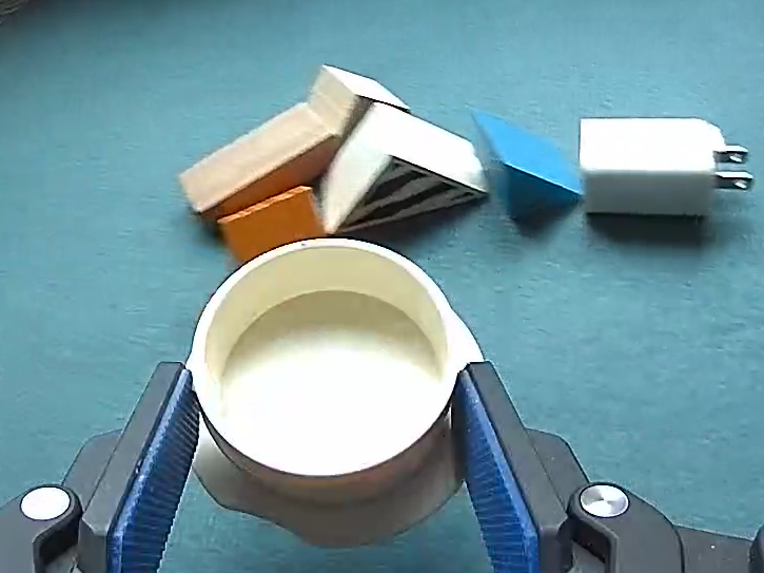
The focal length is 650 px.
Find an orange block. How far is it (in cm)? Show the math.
Location: (282, 221)
Edges: (224, 240), (317, 209)
Span in pixels = √((317 - 224)² + (240 - 209)²) = 98 px
Physical span ≈ 3.1 cm
Depth = focal length × physical span / span in pixels = 650 × 3.1 / 98 = 20.6 cm
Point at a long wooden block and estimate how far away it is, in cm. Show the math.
Location: (282, 154)
Edges: (192, 207), (331, 126)
Span in pixels = √((331 - 192)² + (207 - 126)²) = 161 px
Physical span ≈ 6.0 cm
Depth = focal length × physical span / span in pixels = 650 × 6.0 / 161 = 24.2 cm
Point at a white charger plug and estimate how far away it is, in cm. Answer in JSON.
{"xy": [640, 164], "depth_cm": 18.3}
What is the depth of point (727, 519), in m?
0.123
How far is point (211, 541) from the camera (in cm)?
15.8
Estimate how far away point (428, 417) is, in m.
0.103
